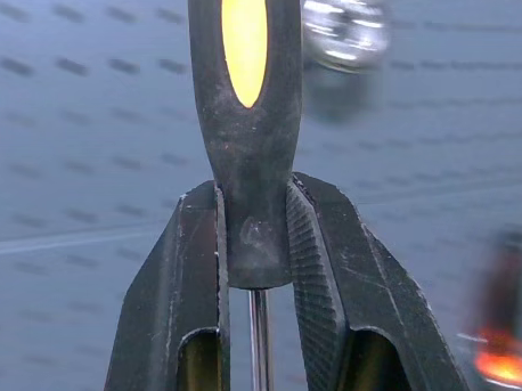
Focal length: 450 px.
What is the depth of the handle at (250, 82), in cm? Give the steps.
True size ≈ 2.2 cm
Edges: (193, 84), (300, 81)
Size in pixels = sqrt((300 - 193)^2 + (84 - 81)^2) = 107 px
Depth = focal length * true size / size in pixels = 450 * 2.2 / 107 = 9.3 cm
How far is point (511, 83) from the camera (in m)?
0.340
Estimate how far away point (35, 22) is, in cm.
22.8
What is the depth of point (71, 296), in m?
0.251
